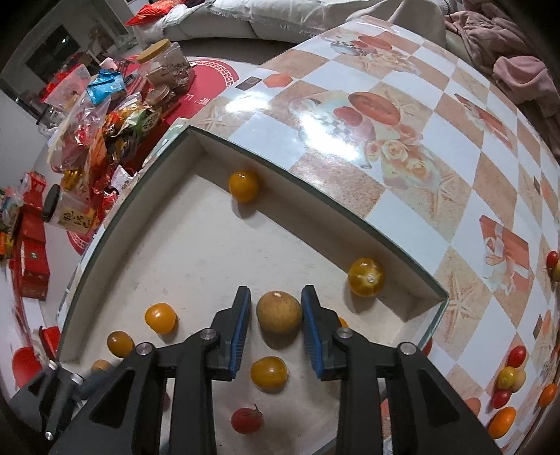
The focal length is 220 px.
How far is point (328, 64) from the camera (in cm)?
18.3
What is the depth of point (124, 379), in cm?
4.6
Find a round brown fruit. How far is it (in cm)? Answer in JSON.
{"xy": [279, 310], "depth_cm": 10.6}
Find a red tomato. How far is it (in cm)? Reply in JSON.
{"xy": [247, 420], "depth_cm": 9.8}
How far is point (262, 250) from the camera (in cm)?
14.2
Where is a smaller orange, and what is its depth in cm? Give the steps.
Location: (244, 182)
Edges: (243, 170), (243, 203)
Apparent size = 203 - 170 = 33 px
Physical size ≈ 2.2 cm
Distance = focal length × physical size / apparent size = 220 × 2.2 / 33 = 14.7 cm
